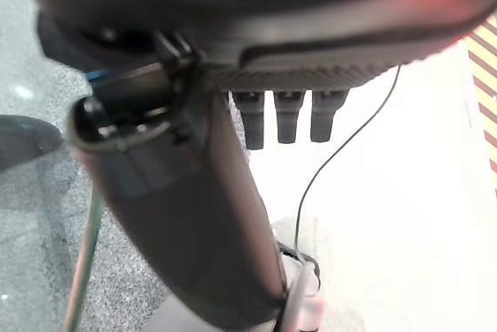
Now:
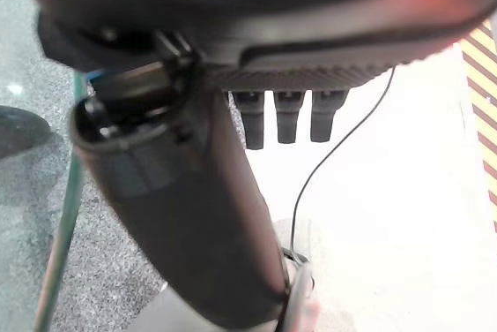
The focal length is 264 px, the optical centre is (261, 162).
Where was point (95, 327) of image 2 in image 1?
[110, 328]
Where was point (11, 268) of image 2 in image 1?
[27, 272]
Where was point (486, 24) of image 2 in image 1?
[492, 21]
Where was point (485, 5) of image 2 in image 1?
on the gripper
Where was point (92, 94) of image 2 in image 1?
on the gripper
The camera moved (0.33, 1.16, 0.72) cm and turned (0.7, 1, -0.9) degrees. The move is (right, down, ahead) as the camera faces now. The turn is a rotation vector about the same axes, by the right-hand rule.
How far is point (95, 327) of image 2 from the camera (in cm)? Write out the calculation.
In image 1: (110, 328)
Lens distortion: small
With the camera's turn undone = (110, 328) rotated by (-0.7, -1, 0.9) degrees = (100, 332)
Parallax in x = 100 - 95 = 5 px, too small to triangulate
Estimated depth ≈ 44.0 cm
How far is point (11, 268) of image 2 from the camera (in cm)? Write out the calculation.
In image 1: (27, 272)
Lens distortion: small
With the camera's turn undone = (27, 272) rotated by (-0.7, -1, 0.9) degrees = (16, 274)
Parallax in y = 274 - 268 = 6 px, too small to triangulate
Estimated depth ≈ 51.0 cm
